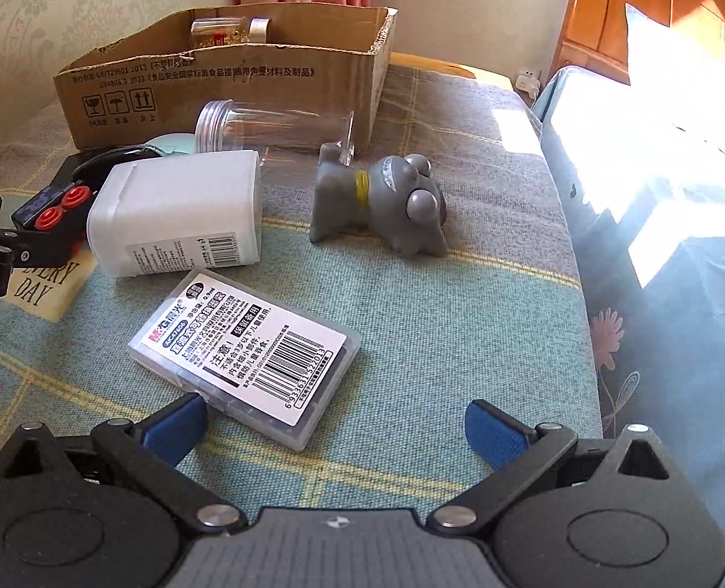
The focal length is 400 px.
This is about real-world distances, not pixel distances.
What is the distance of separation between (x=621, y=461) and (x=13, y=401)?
0.753 ft

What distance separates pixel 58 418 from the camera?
131 millimetres

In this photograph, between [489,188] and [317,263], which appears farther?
[489,188]

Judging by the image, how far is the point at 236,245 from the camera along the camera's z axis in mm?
175

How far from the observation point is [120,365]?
15.3 cm

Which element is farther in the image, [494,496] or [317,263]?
[317,263]

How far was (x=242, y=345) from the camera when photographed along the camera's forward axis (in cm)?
15.4

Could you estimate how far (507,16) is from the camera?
109.9cm

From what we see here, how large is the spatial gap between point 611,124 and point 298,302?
3.038 ft

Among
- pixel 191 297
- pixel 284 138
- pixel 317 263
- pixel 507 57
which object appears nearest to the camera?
pixel 191 297

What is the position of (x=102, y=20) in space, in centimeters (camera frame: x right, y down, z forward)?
(-36.7, -40.6, 38.7)

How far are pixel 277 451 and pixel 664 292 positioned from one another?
613 mm

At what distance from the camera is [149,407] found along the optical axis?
0.143 meters

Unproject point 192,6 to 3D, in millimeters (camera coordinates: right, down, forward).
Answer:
(-325, -582, 595)

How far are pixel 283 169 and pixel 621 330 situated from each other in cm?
61.4

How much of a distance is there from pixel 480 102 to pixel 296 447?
0.375 meters

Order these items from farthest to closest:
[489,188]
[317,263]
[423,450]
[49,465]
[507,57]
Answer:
[507,57] > [489,188] > [317,263] > [423,450] > [49,465]

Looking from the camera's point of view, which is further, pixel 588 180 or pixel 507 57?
pixel 507 57

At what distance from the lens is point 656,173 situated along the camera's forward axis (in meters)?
0.589

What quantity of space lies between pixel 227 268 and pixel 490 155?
0.220m

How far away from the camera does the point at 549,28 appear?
1091 millimetres

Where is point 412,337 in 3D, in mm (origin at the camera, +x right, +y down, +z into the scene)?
(22, 19, 178)

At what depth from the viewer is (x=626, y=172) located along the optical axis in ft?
2.135
